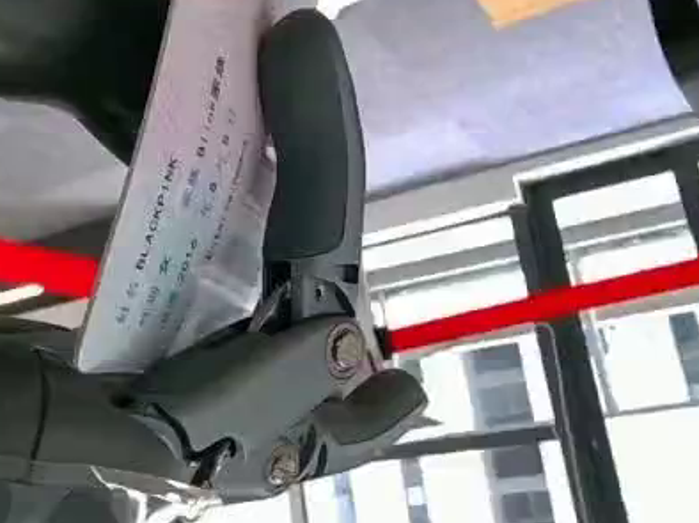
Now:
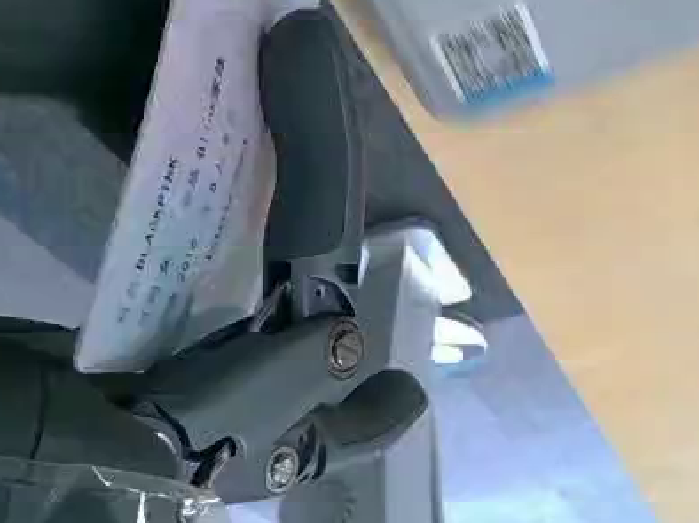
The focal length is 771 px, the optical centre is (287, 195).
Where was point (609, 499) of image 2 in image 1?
[503, 123]
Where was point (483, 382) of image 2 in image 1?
[376, 18]
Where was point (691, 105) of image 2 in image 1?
out of view
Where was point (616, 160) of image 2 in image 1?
out of view
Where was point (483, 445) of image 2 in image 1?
[384, 85]
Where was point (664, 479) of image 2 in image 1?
out of view
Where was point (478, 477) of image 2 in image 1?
[382, 119]
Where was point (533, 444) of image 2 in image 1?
[430, 77]
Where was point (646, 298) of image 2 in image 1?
out of view
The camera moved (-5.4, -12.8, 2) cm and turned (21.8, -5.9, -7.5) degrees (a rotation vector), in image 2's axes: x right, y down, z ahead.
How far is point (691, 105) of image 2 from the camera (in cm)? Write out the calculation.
Same point in image 1: out of view, so can't triangulate
Estimated depth ~ 22.9 cm
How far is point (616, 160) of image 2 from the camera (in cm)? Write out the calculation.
Same point in image 1: out of view, so can't triangulate
Estimated depth ~ 24.8 cm
